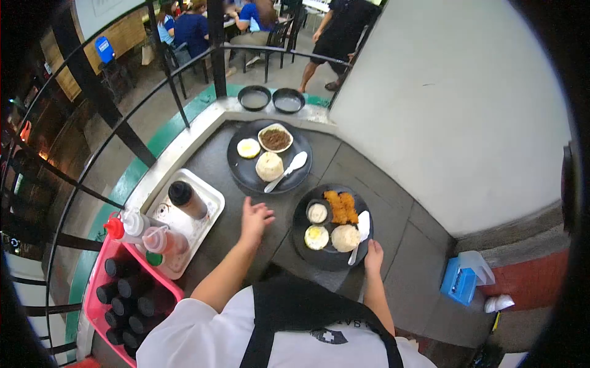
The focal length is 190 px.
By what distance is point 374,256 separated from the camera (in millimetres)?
507

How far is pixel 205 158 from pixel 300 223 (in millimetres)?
370

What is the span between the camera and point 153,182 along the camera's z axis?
0.460 meters

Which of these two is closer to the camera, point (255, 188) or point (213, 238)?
point (213, 238)

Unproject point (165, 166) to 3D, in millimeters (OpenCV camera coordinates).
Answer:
(-376, -68, 484)

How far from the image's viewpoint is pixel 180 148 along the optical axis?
0.516 meters

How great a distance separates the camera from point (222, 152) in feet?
1.906

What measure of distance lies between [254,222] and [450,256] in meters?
0.893

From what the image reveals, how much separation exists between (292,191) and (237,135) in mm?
263

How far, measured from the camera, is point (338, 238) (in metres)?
0.522

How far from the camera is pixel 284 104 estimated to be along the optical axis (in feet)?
1.952

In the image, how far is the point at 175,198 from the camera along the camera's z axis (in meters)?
0.344

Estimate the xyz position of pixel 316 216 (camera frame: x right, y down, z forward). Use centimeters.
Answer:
(8.2, 7.9, 55.0)

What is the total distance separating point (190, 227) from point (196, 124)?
13.06 inches

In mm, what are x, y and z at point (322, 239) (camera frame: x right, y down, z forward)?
(99, 147, 536)

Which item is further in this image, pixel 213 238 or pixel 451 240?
pixel 451 240

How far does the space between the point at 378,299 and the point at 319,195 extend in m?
0.366

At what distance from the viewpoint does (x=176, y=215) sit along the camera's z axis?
1.628 ft

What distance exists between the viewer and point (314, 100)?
699 mm

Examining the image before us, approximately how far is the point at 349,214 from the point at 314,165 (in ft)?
0.652
